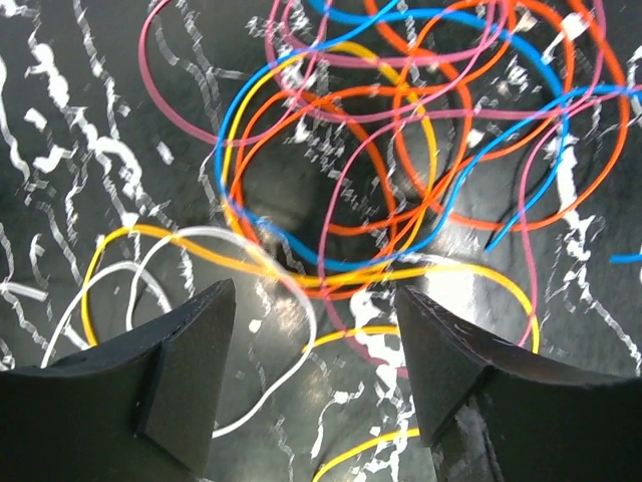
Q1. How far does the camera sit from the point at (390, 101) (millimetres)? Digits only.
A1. 171

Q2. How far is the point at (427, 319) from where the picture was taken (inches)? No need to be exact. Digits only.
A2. 4

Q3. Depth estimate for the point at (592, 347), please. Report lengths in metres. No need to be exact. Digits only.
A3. 0.18

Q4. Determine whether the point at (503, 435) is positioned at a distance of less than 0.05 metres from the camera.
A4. no

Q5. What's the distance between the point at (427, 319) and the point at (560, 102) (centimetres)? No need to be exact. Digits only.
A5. 11

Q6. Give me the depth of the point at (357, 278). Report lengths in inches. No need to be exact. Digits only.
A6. 7

